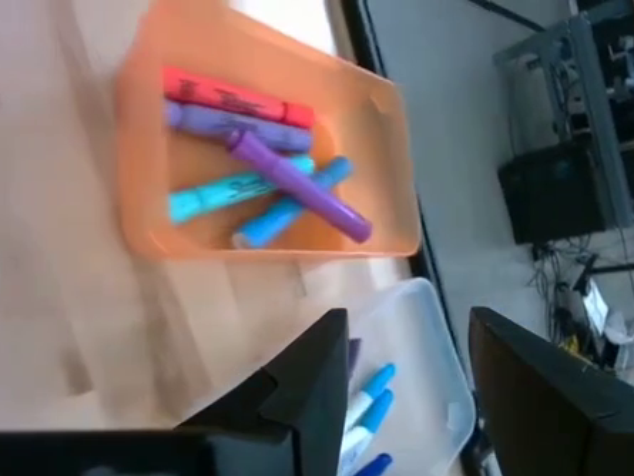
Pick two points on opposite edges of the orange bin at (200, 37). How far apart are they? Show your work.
Real span ≈ 19.0 cm
Edge pixels: (117, 131), (405, 126)
Apparent span = √((405 - 117)² + (131 - 126)²) = 288 px
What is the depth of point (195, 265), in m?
0.27
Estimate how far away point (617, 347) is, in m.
2.95
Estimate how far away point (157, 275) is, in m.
0.25
